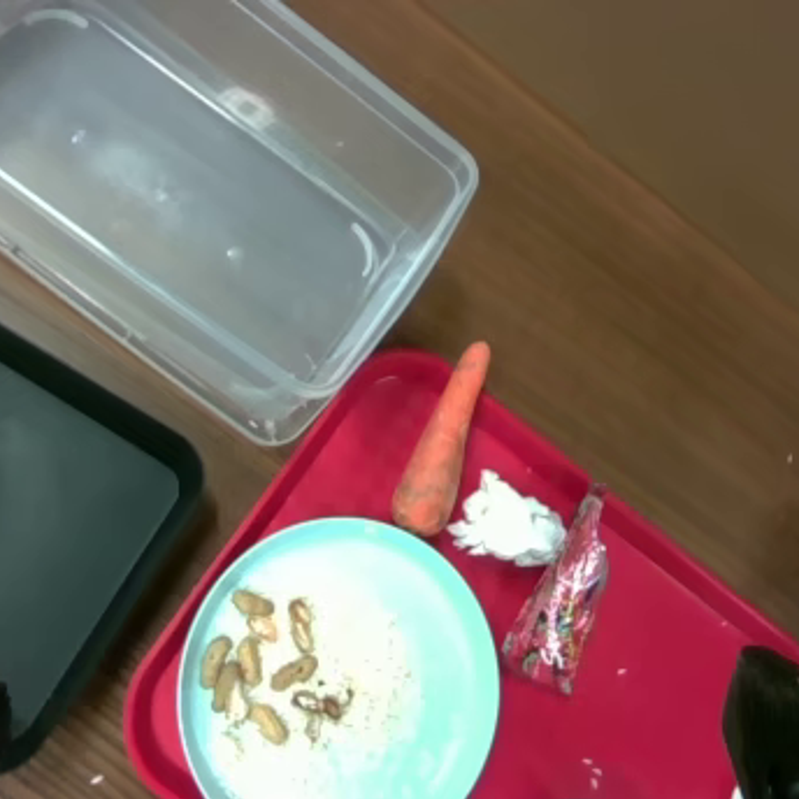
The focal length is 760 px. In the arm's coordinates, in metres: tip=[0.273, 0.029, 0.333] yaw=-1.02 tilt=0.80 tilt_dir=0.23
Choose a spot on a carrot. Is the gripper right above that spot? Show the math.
Carrot: at (423, 500)
Where the gripper would land: (168, 653)
Gap right in the image ≈ 0.140 m
Gap up in the image ≈ 0.089 m
Image right, in the arm's axes = (cos(yaw), sin(yaw)) = (cos(-1.02), sin(-1.02)) = (0.523, -0.852)
Image up, in the arm's axes = (-sin(yaw), cos(yaw)) = (0.852, 0.523)
Move = gap right × image right + gap up × image up = 0.140 × (0.523, -0.852) + 0.089 × (0.852, 0.523) = (0.149, -0.073) m
New position = tip + move = (0.273, 0.029) + (0.149, -0.073) = (0.422, -0.044) m
Distance to move = √(0.149² + (-0.073)²) = 0.166 m
Lined up (within 0.02 m)? 0.166 ≥ 0.02, so no
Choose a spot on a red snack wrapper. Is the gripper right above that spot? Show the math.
Red snack wrapper: at (558, 614)
Where the gripper would land: (168, 653)
Gap right in the image ≈ 0.242 m
Gap up in the image ≈ 0.026 m
Image right, in the arm's axes = (cos(yaw), sin(yaw)) = (cos(-1.02), sin(-1.02)) = (0.523, -0.852)
Image up, in the arm's axes = (-sin(yaw), cos(yaw)) = (0.852, 0.523)
Move = gap right × image right + gap up × image up = 0.242 × (0.523, -0.852) + 0.026 × (0.852, 0.523) = (0.149, -0.193) m
New position = tip + move = (0.273, 0.029) + (0.149, -0.193) = (0.422, -0.164) m
Distance to move = √(0.149² + (-0.193)²) = 0.244 m
Lined up (within 0.02 m)? 0.244 ≥ 0.02, so no
